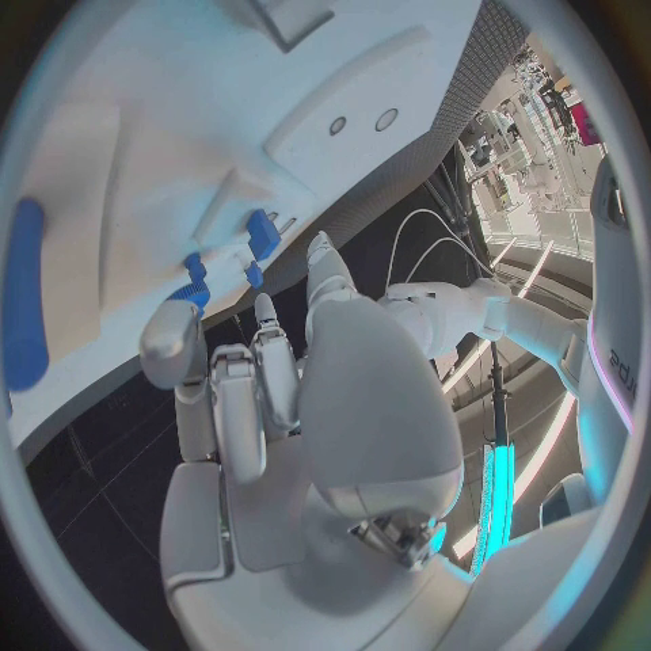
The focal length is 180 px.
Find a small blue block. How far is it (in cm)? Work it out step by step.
Location: (265, 236)
Opposite edges: (251, 217), (271, 253)
Apparent size = √((271 - 251)² + (253 - 217)²) = 41 px
Actual size ≈ 2.8 cm
Distance = focal length × actual size / apparent size = 180 × 2.8 / 41 = 12.3 cm
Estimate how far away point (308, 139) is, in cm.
8.9
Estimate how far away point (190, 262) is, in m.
0.117
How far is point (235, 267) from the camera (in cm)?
20.3
